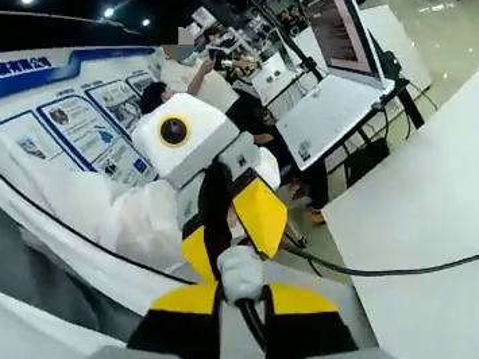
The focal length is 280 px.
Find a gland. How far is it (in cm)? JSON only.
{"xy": [240, 270], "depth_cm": 11.9}
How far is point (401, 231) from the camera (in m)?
0.423
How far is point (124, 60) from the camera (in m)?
3.393
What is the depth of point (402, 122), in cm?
185.5
